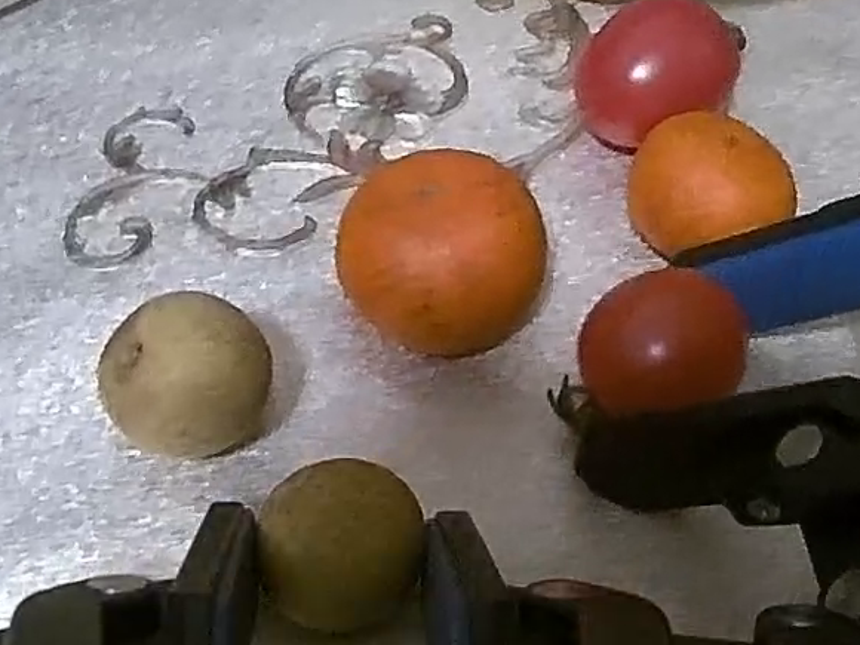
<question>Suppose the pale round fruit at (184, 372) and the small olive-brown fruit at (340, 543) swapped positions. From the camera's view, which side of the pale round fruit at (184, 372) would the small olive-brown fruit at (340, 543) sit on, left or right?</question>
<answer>left</answer>
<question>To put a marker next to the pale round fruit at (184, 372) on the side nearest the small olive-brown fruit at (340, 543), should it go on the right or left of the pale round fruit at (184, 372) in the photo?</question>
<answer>right</answer>
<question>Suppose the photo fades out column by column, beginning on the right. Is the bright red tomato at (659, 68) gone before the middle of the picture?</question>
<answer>yes</answer>
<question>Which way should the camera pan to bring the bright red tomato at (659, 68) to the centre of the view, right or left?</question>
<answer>right</answer>
